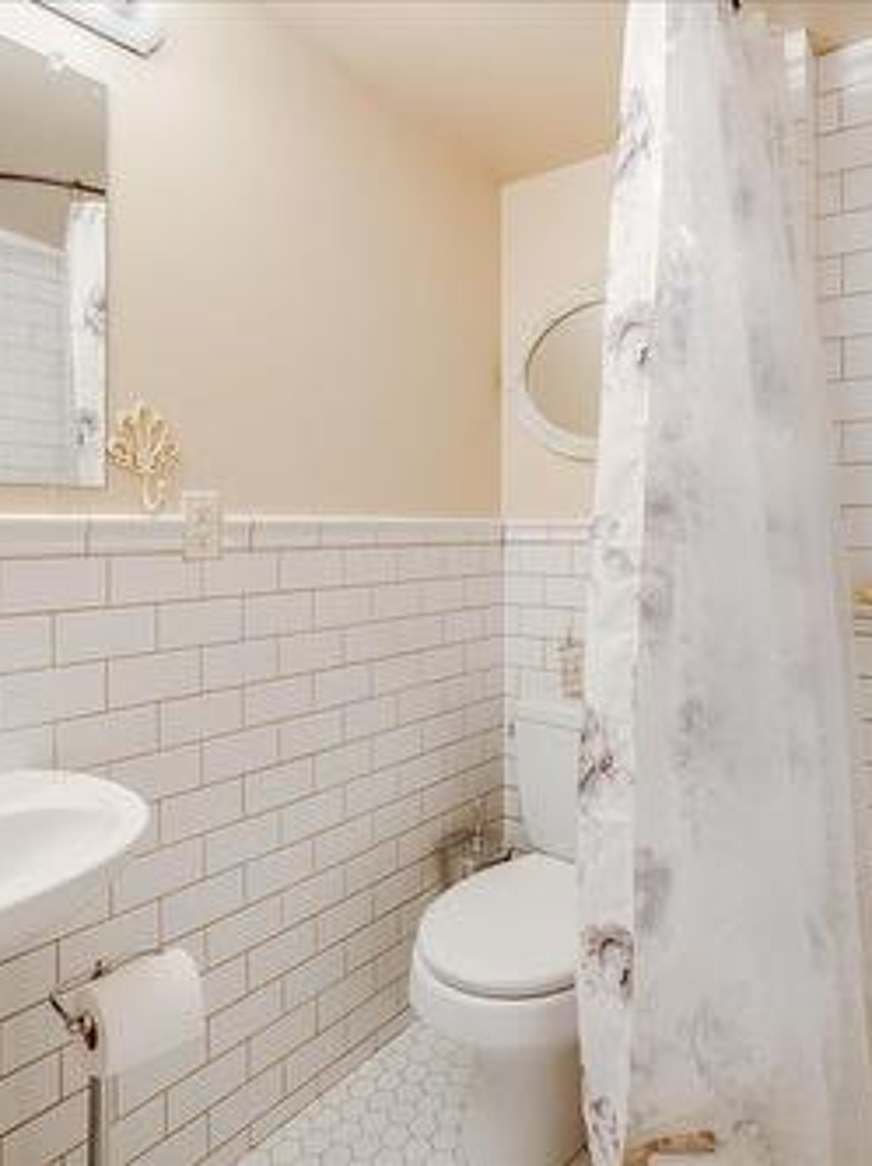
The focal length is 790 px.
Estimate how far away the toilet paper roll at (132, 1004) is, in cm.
115.2
